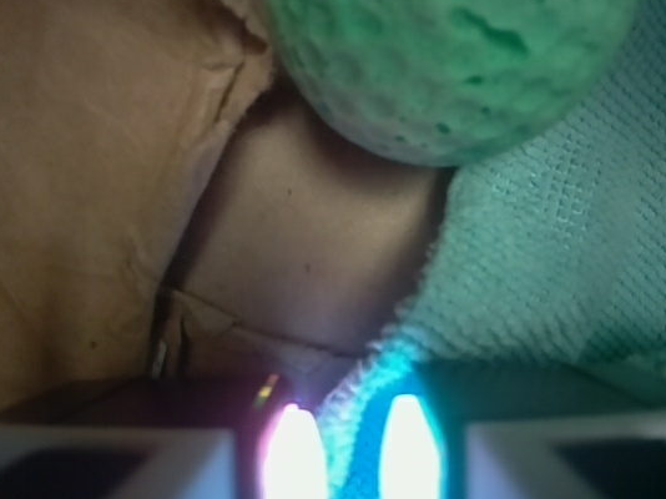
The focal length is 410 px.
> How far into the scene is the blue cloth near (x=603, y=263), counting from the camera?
65 mm
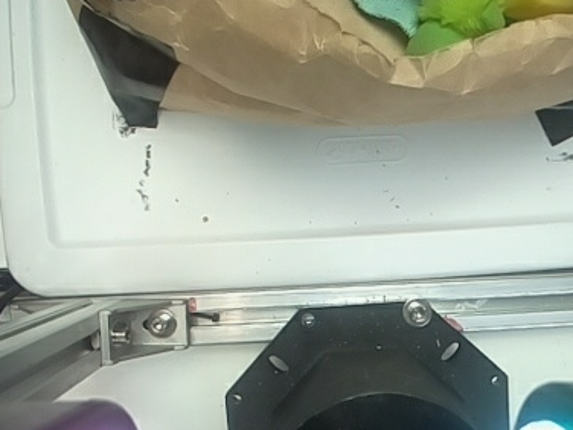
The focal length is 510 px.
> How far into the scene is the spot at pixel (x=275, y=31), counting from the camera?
156 mm
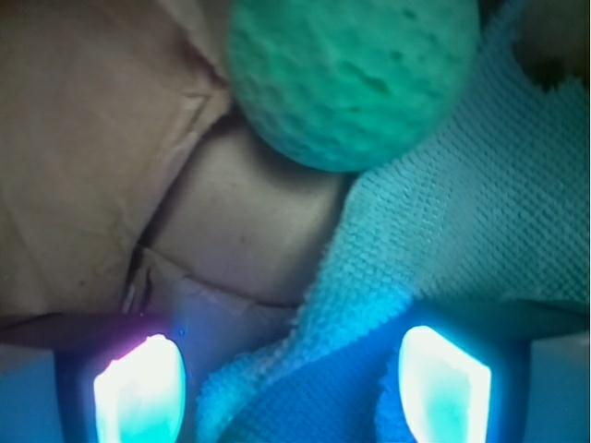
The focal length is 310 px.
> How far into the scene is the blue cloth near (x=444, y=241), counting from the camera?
67 mm
